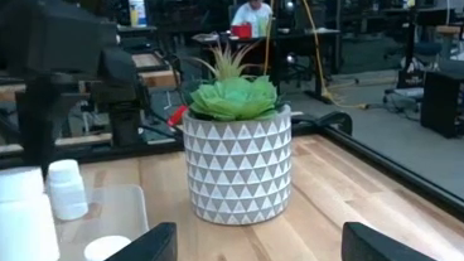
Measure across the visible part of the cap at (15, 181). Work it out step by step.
Actual size ≈ 2.1 cm
Endpoints: (14, 168), (18, 199)
Apparent size = √((18 − 14)² + (199 − 168)²) = 31 px
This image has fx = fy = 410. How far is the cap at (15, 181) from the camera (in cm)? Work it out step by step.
Distance = focal length × actual size ÷ apparent size = 410 × 2.1 ÷ 31 = 27.8 cm
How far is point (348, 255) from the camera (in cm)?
10.2
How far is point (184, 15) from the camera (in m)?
3.986
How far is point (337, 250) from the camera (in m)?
0.427
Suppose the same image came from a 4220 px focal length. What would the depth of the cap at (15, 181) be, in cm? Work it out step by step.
Distance = focal length × actual size ÷ apparent size = 4220 × 2.1 ÷ 31 = 285.9 cm
